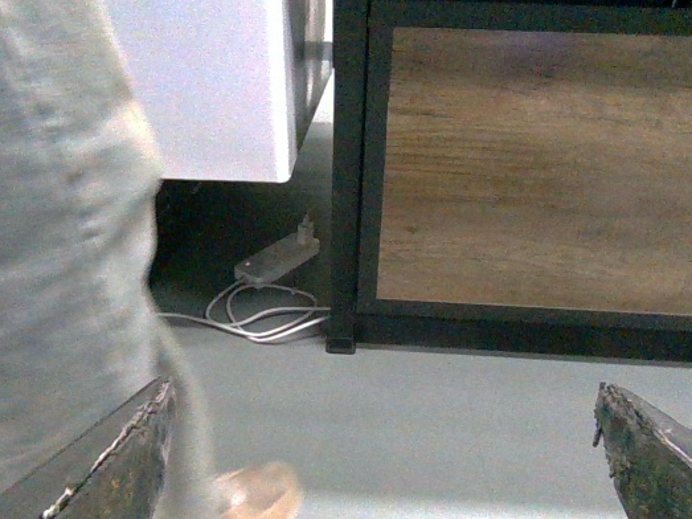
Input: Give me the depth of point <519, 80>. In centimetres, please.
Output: 67.7 cm
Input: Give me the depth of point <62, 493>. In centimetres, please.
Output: 6.6 cm
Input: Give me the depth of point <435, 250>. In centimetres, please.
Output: 79.2 cm
